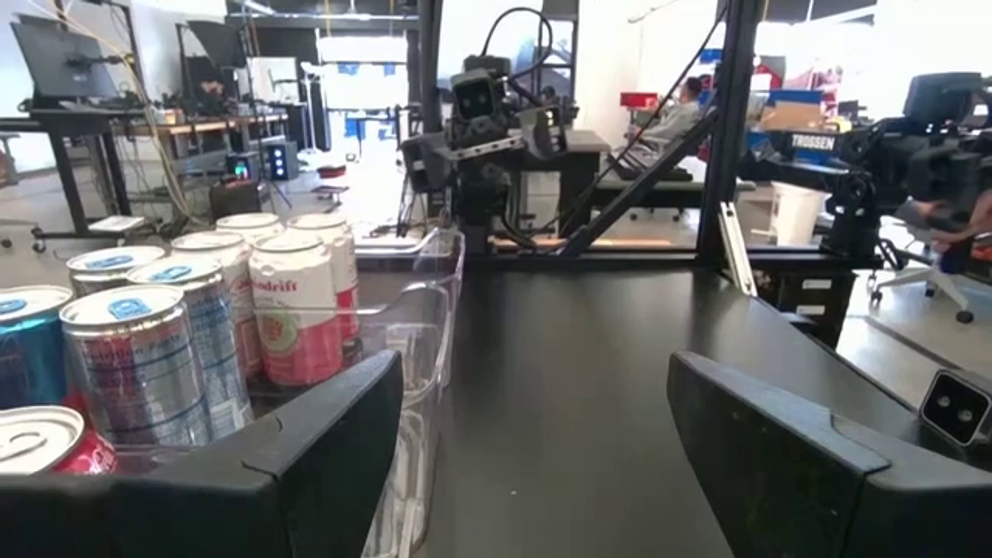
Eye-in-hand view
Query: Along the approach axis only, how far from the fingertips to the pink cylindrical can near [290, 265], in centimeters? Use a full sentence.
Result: Moving straight along its axis, the tool tip reaches the level of the pink cylindrical can near [290, 265] after 27.5 cm.
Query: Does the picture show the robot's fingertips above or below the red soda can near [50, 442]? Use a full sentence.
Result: In the picture, the robot's fingertips are above the red soda can near [50, 442].
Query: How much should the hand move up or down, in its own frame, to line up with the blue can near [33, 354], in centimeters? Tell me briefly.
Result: Move the gripper 5.5 cm down.
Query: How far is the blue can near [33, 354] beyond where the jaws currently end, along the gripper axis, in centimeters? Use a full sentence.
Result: The fingertips would draw even with the blue can near [33, 354] after a forward move of 11.1 cm.
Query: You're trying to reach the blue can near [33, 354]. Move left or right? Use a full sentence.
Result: Horizontally, the blue can near [33, 354] is offset from the gripper to the left.
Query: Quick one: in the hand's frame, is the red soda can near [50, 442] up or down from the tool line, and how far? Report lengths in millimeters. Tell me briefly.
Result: Go 53 mm down.
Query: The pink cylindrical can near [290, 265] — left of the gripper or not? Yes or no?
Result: Yes.
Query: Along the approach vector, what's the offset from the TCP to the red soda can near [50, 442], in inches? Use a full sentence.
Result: In the gripper's forward direction, the gap from the tips to the red soda can near [50, 442] measures 1.7 in.
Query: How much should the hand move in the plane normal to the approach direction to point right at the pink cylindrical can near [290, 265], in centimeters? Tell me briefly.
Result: Shift 17.5 cm to the left and 6.4 cm down.
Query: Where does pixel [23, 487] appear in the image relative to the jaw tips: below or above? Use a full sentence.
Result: In the image, pixel [23, 487] is below the jaw tips.
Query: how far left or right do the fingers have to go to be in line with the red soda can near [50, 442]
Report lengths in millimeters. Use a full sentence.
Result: I need to move sideways to line up with the red soda can near [50, 442], and the move is 164 mm to the left.
